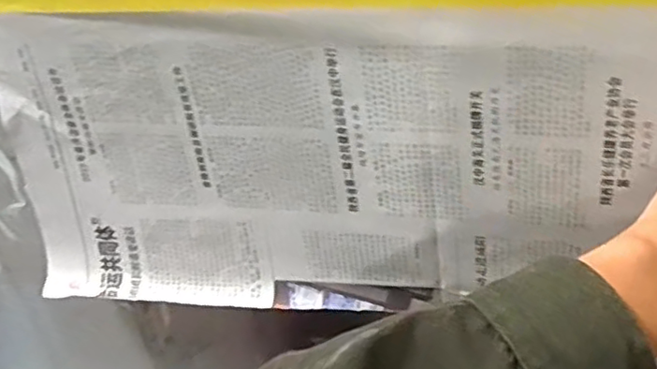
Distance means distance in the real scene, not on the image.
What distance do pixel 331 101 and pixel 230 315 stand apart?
213 millimetres

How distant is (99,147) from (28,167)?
54 mm

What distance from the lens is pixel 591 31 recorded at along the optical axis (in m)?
0.279

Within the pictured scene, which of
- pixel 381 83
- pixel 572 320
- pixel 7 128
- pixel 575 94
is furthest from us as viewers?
pixel 7 128

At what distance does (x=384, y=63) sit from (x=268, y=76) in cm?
6.7

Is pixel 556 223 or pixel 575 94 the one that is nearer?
pixel 575 94

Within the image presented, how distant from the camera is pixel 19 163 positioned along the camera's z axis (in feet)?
1.454

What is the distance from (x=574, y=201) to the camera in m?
0.327

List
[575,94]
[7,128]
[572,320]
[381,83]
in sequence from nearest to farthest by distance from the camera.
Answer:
[572,320], [575,94], [381,83], [7,128]

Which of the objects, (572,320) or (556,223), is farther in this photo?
(556,223)

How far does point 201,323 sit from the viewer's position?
1.616 feet

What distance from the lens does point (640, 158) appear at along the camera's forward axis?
30.0 centimetres

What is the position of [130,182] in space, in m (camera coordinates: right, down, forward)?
(-0.118, -0.002, 0.424)

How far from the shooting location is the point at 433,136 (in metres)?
0.339

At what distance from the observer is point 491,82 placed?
31.0cm

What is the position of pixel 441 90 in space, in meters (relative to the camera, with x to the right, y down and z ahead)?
(0.060, -0.049, 0.323)

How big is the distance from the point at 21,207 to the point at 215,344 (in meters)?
0.164

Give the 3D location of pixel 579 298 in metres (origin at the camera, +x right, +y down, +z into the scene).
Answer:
(0.105, 0.047, 0.250)

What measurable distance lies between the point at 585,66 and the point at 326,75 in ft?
0.444

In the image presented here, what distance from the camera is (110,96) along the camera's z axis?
39.7 centimetres

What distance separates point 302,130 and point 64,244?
7.57 inches

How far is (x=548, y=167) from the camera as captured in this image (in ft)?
1.057
